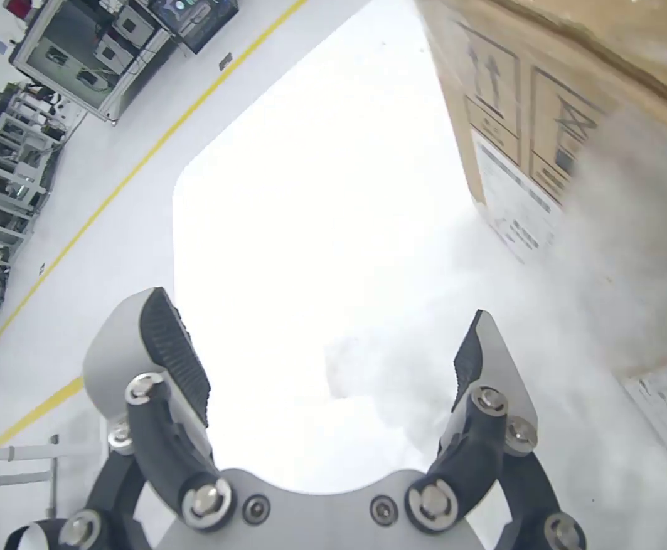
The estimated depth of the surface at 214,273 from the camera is 0.36 metres.
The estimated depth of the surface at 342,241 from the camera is 0.28 metres.
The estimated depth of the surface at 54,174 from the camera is 3.69 metres.
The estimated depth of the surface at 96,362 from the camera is 0.08 metres.
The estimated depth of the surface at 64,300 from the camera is 2.23 metres.
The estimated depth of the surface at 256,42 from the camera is 1.86 metres.
